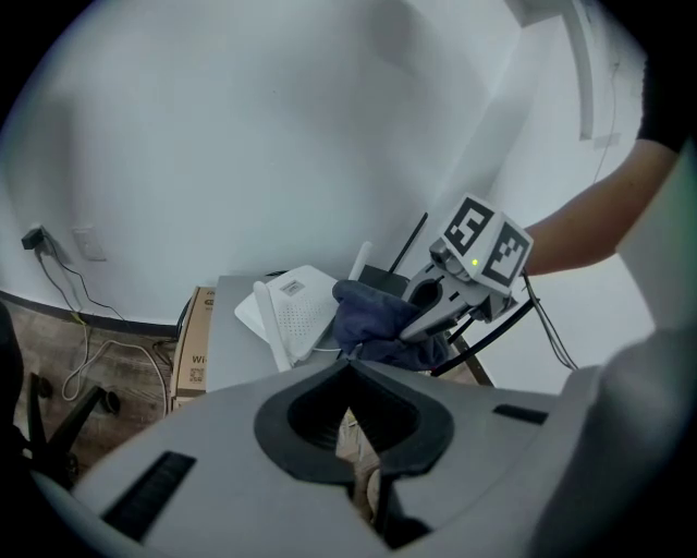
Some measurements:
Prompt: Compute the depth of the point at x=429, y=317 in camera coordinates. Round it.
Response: 7 inches

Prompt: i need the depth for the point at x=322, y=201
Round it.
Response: 12 inches

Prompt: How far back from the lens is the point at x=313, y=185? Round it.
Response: 11 inches

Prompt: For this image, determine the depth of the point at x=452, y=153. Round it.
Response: 12 inches

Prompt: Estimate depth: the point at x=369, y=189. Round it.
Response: 13 inches

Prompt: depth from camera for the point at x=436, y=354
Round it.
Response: 8 inches

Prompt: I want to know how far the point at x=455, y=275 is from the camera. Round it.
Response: 6 inches

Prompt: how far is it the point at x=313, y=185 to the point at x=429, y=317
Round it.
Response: 12 inches

